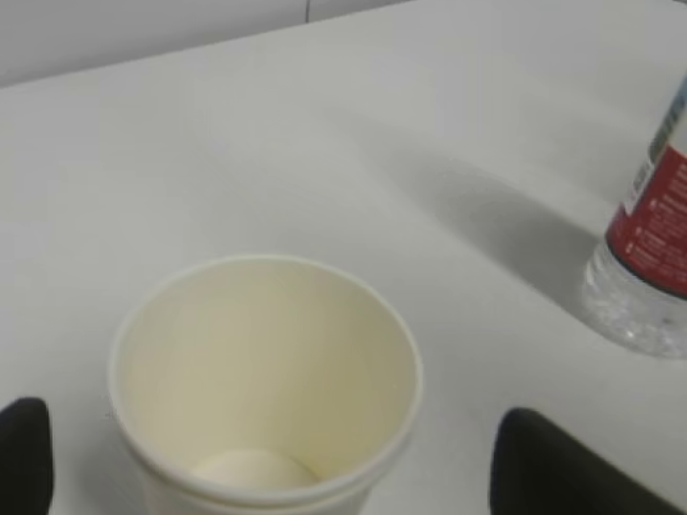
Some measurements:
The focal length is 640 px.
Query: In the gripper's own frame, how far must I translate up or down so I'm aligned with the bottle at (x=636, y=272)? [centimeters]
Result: down 2.4 cm
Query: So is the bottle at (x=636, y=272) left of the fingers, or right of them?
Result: right
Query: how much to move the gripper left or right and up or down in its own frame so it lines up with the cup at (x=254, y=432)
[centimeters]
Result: left 0.7 cm, down 5.6 cm
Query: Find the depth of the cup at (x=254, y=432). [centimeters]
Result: ~21.3 cm
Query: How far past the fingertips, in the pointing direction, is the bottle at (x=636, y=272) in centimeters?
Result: ~14.3 cm
